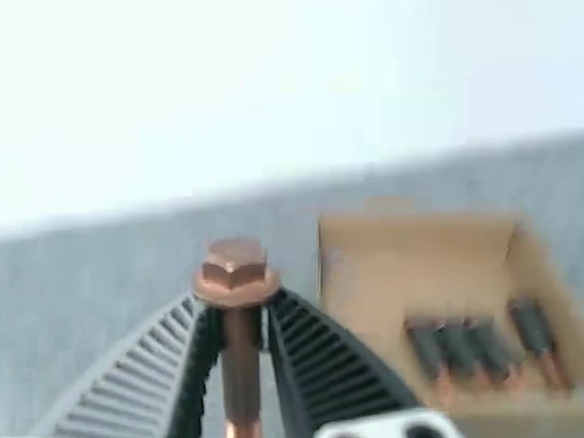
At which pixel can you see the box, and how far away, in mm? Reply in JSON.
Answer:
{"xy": [385, 267], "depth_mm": 365}

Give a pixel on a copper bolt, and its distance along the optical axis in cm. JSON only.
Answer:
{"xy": [240, 353], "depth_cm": 11.5}

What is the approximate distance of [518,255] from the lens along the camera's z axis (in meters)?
0.348

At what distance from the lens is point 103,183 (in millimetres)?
434

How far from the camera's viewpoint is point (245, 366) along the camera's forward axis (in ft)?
0.385

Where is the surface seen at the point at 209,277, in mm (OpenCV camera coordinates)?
(-19, 13, 109)

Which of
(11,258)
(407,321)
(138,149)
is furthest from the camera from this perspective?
(138,149)

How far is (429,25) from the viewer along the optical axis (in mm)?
424

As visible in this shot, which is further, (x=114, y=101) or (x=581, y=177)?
(x=581, y=177)

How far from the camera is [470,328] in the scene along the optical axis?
12.22 inches

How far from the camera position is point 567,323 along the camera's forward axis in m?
0.296

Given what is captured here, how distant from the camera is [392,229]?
36.1 centimetres

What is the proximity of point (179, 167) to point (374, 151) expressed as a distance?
0.192 m

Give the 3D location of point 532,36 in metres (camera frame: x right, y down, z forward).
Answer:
(0.224, -0.170, 0.460)

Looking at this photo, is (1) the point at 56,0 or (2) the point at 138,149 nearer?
(1) the point at 56,0

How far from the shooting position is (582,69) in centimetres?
49.8

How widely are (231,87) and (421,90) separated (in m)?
0.183

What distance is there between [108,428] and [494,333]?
0.284 meters

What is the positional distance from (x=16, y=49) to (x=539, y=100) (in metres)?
0.484
